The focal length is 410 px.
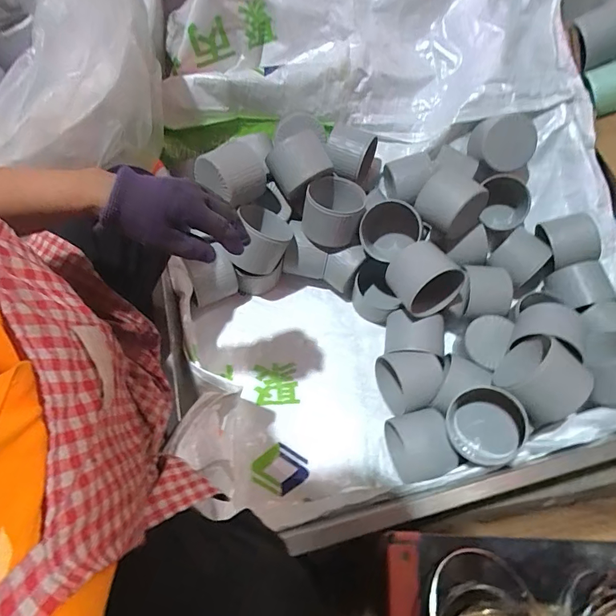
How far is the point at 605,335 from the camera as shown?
0.70 meters

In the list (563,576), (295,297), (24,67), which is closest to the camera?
(563,576)

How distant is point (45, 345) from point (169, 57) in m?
0.88

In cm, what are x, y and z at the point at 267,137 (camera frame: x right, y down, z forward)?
(-8.0, -33.4, 79.5)

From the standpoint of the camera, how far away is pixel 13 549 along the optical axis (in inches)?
7.22

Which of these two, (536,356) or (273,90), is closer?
(536,356)

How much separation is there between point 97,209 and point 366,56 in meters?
0.69

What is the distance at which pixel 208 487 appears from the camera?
44.1 centimetres

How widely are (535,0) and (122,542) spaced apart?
1.11m

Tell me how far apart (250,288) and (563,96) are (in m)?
0.75

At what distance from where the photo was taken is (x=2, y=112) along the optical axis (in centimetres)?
48.9

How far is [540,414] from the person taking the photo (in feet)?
1.93

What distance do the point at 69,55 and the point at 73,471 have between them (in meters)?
0.59

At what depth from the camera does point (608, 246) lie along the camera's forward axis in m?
0.83

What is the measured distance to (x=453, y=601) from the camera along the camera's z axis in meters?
0.34

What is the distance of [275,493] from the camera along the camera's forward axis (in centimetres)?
66.8

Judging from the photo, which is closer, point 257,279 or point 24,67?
point 24,67

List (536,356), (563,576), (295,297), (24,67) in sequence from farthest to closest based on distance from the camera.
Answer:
1. (295,297)
2. (536,356)
3. (24,67)
4. (563,576)

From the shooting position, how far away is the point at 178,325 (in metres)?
0.65

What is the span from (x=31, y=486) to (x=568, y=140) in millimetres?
1028

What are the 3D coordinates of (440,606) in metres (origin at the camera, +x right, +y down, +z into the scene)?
(0.110, 0.248, 0.338)

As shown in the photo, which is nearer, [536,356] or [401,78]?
[536,356]

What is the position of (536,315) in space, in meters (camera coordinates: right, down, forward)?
(0.392, 0.012, 0.696)
